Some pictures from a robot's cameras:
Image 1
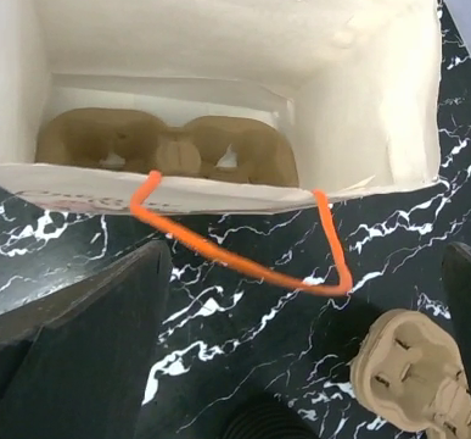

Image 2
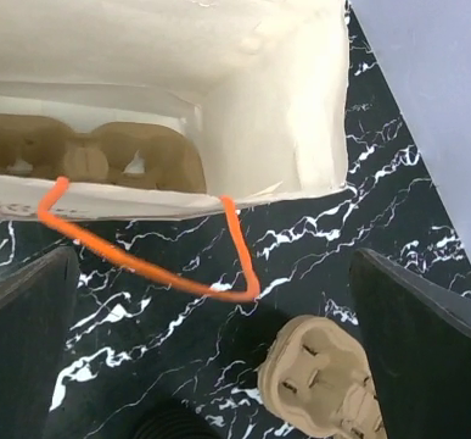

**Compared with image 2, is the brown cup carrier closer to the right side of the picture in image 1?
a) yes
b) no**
a) yes

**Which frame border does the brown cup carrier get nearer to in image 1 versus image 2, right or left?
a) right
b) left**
a) right

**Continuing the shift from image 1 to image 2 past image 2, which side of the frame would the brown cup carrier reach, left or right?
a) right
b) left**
b) left

